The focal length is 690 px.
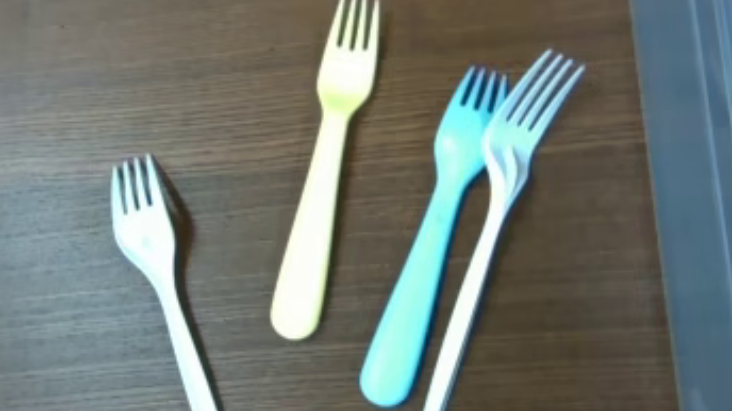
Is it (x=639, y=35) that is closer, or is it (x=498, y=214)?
(x=498, y=214)

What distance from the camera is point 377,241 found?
320 millimetres

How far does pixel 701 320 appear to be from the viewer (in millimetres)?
309

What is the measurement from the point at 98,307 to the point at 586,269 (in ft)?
0.73

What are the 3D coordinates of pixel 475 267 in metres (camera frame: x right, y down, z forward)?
(0.046, 0.027, 0.307)

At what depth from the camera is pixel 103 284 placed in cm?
32.0

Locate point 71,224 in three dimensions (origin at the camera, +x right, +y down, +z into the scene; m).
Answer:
(-0.146, 0.009, 0.326)

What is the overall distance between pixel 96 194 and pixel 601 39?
247 millimetres

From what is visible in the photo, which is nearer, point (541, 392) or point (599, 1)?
point (541, 392)

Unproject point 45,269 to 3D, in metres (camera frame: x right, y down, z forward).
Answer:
(-0.159, 0.031, 0.323)

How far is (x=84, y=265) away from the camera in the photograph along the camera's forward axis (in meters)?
0.32

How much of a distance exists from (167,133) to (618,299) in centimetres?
21.9

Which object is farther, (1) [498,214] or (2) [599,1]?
(2) [599,1]

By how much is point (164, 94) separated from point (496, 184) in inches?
6.47

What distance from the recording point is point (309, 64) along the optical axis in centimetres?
33.7

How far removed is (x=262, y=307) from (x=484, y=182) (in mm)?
115

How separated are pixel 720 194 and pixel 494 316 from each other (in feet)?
0.35

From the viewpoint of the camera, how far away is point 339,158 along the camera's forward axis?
320mm

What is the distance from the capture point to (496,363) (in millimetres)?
308

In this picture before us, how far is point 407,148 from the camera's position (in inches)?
12.91

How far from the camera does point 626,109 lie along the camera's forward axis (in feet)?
1.07
